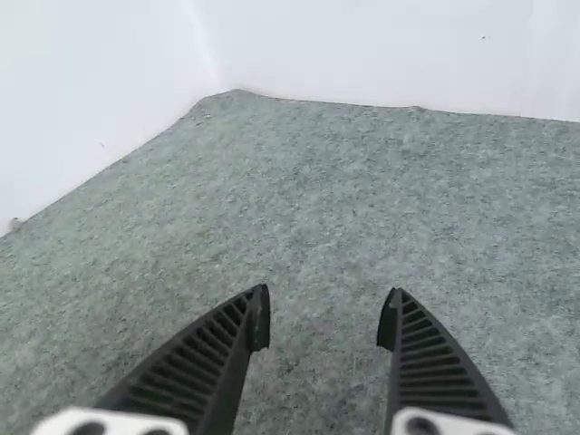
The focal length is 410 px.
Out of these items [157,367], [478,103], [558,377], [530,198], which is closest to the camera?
[157,367]

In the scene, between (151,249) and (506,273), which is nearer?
(506,273)

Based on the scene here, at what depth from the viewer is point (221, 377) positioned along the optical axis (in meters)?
0.09

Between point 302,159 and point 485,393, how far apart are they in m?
0.26

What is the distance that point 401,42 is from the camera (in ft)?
1.12

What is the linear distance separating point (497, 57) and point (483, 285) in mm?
182

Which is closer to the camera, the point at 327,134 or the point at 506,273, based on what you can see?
the point at 506,273

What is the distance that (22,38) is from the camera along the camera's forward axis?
1.161ft

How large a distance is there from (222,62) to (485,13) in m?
0.30

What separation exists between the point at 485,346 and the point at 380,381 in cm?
5.1

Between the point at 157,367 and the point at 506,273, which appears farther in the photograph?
the point at 506,273

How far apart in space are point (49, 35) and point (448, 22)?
0.34 m

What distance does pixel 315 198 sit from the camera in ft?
0.97

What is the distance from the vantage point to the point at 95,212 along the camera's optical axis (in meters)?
0.36

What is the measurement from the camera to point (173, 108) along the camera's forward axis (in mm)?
479

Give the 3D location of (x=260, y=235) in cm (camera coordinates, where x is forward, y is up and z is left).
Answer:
(28.4, -1.4, 1.8)

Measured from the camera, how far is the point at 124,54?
42.2 centimetres

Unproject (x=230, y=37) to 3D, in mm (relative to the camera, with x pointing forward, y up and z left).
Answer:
(453, 194, 61)

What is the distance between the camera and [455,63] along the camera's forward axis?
1.065 feet

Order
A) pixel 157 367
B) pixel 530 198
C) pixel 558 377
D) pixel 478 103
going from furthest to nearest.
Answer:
pixel 478 103, pixel 530 198, pixel 558 377, pixel 157 367

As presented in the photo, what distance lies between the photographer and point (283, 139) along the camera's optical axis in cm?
36.1

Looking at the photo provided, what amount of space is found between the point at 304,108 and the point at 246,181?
10.8cm

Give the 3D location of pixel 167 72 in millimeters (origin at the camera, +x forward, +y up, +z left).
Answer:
(461, 159, 133)
